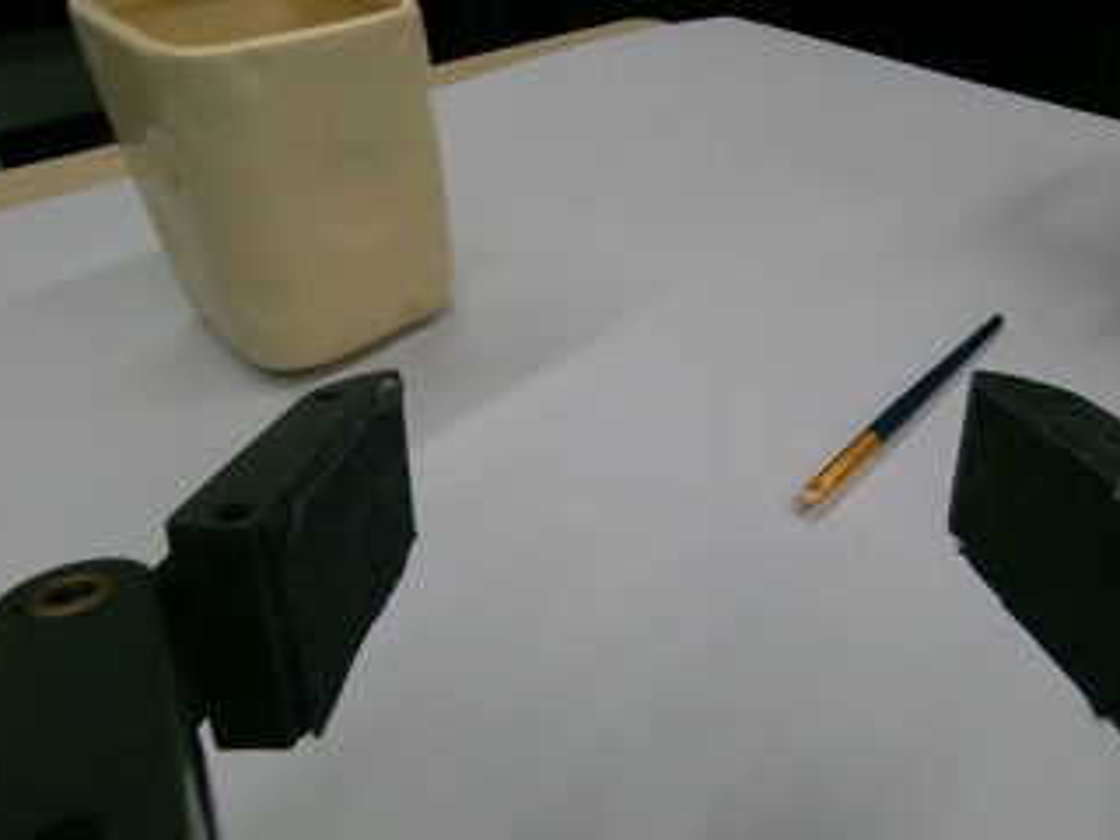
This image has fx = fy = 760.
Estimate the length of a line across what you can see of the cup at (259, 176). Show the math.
Actual size: about 9.8 cm
Opposite edges: (139, 191), (438, 155)
Size in pixels = sqrt((438 - 139)^2 + (191 - 155)^2) = 301 px
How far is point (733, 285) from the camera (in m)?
0.330
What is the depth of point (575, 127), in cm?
45.3
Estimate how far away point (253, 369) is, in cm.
27.2
